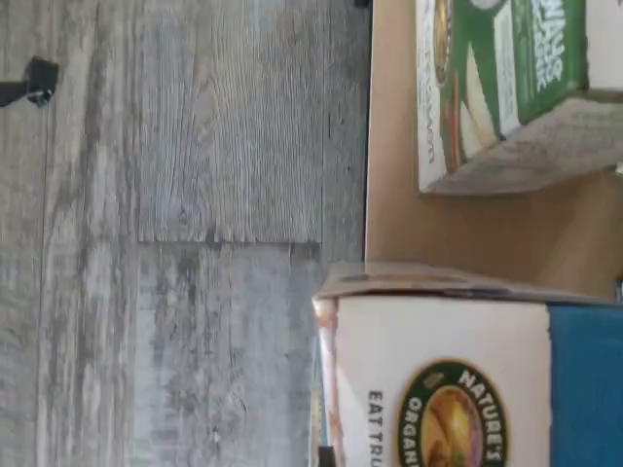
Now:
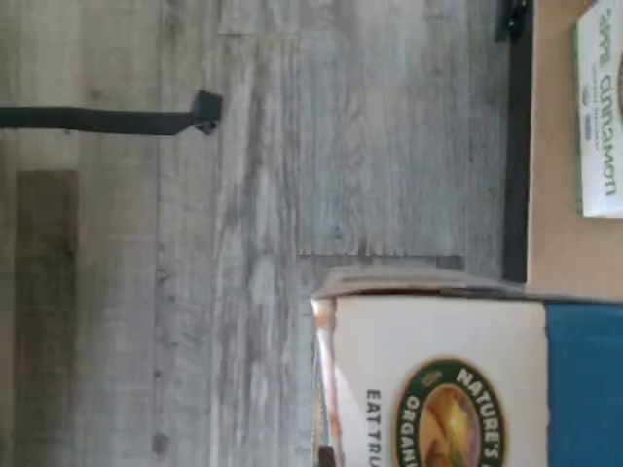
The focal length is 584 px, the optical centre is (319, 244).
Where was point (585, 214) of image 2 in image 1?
[421, 190]
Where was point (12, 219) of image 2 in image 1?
out of view
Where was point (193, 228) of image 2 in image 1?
[21, 210]
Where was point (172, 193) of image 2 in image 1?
[0, 171]
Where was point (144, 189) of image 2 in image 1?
out of view
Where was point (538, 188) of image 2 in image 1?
[375, 160]
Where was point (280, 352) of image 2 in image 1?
[116, 351]
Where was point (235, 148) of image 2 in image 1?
[70, 121]
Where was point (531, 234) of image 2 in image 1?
[367, 212]
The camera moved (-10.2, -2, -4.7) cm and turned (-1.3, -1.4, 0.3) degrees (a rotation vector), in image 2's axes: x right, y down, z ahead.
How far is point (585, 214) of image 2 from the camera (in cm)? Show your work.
In image 1: (421, 190)
Lens distortion: small
With the camera's turn undone = (421, 190) rotated by (1.3, 1.4, -0.3) degrees = (436, 176)
Parallax in x = 436 - 585 = -149 px
Pixels from centre = 436 - 319 = 117 px
Depth = (focal length × move right - pixels from centre × move ahead) / parallax = (584 × (-10.2) - 117 × (-4.7)) / (-149) = (-5956.8 - (-549.9)) / (-149) = -5406.9 / (-149) = 36.3 cm
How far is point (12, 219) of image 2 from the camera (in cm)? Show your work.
In image 1: out of view, so can't triangulate
Depth ≈ 49.3 cm
